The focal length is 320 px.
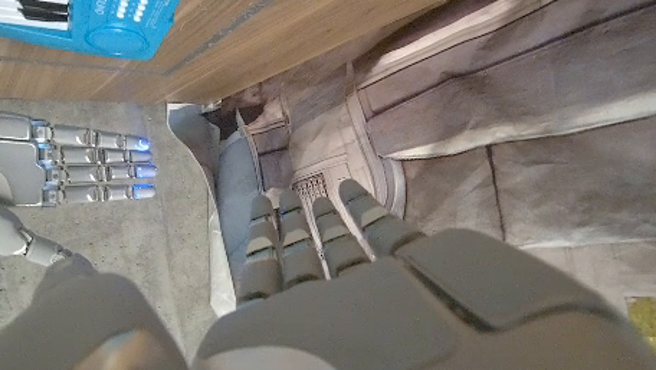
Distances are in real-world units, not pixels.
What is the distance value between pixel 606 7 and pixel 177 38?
56.6 centimetres

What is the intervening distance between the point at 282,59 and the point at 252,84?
0.163 meters

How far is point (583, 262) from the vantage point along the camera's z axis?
0.473m

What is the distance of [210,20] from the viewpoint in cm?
44.6

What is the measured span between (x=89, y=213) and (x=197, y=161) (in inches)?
11.81

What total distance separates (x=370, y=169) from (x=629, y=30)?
36.4cm

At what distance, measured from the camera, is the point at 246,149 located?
86.3cm

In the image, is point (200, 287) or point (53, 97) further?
point (200, 287)

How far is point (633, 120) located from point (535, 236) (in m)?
0.171

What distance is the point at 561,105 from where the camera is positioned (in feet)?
1.719

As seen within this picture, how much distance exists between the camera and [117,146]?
1.090ft

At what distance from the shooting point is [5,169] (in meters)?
0.260

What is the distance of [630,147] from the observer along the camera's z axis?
1.607 ft

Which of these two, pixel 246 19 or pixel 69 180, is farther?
pixel 246 19

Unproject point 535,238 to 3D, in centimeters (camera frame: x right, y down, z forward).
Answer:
(28.2, 7.1, 50.1)

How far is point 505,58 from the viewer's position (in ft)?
1.810

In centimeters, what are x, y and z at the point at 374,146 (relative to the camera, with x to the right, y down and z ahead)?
(8.2, -6.6, 64.3)

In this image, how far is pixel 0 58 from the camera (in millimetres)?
409

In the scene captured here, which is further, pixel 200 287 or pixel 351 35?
pixel 200 287

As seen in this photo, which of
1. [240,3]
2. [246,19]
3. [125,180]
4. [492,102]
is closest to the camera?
[125,180]

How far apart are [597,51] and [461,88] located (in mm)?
158

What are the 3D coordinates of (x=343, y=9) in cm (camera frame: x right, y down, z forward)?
(1.7, -23.8, 50.6)

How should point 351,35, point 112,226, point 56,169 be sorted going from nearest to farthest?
point 56,169, point 351,35, point 112,226
